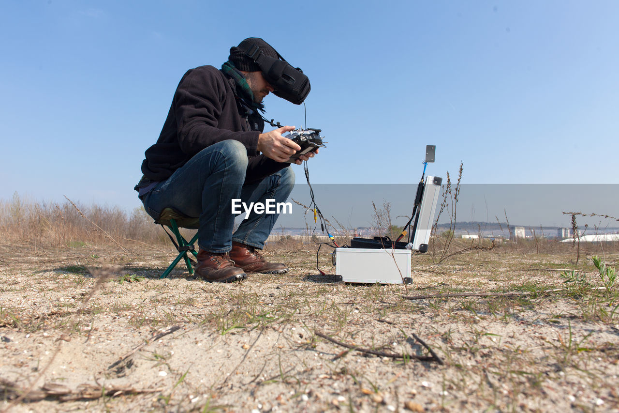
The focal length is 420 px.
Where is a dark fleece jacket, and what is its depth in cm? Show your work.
Position in the image: (206, 126)
Edge pixels: (147, 150), (260, 117)
Span in pixels = √((260 - 147)² + (150 - 117)²) = 118 px
Real span ≈ 51.3 cm
Distance from the camera = focal length · real span / span in pixels = 420 · 51.3 / 118 = 182.6 cm
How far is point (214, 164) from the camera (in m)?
1.69
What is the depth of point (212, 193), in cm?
172.0
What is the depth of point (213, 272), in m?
1.74
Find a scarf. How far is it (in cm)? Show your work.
Position in the image: (241, 86)
Edge pixels: (225, 62), (262, 112)
Span in pixels = √((262 - 225)² + (112 - 62)²) = 62 px
Real span ≈ 28.6 cm
Distance from the camera = focal length · real span / span in pixels = 420 · 28.6 / 62 = 193.7 cm
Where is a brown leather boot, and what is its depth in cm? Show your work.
Position in the image: (254, 260)
Edge pixels: (230, 251), (284, 273)
Span in pixels = √((284 - 230)² + (273 - 251)²) = 58 px
Real span ≈ 28.4 cm
Distance from the camera = focal length · real span / span in pixels = 420 · 28.4 / 58 = 205.7 cm
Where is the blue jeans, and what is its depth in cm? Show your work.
Position in the image: (218, 194)
Edge pixels: (148, 192), (287, 198)
Span in pixels = √((287 - 148)² + (198 - 192)²) = 139 px
Real span ≈ 58.2 cm
Distance from the camera = focal length · real span / span in pixels = 420 · 58.2 / 139 = 175.9 cm
